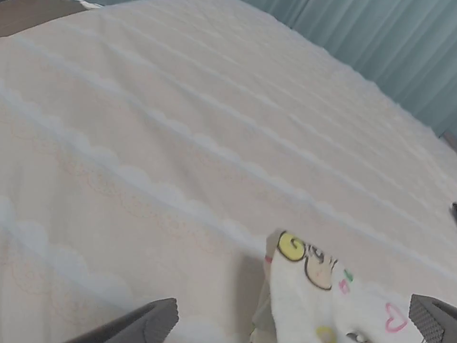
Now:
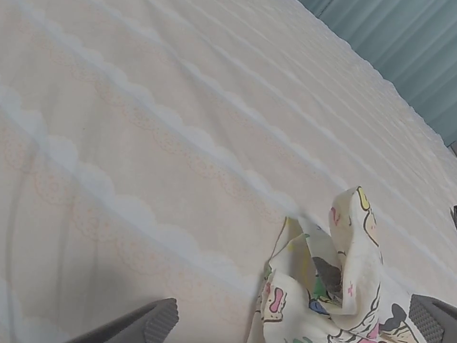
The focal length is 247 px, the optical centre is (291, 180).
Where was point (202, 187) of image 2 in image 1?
[176, 248]
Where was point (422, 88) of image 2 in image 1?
[406, 83]
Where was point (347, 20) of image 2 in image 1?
[322, 25]
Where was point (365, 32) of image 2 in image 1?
[341, 34]
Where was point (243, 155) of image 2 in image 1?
[217, 203]
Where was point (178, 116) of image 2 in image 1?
[145, 174]
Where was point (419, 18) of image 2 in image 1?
[392, 14]
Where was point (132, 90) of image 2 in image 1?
[95, 154]
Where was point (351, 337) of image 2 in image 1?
out of view
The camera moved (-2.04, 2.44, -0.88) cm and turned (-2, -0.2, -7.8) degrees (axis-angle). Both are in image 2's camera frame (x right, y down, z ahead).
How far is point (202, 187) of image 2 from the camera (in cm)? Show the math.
In image 1: (176, 248)
Lens distortion: too large to triangulate
Depth ≈ 16.2 cm
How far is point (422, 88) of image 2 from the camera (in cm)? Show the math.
In image 1: (406, 83)
Lens distortion: too large to triangulate
Depth ≈ 135.2 cm
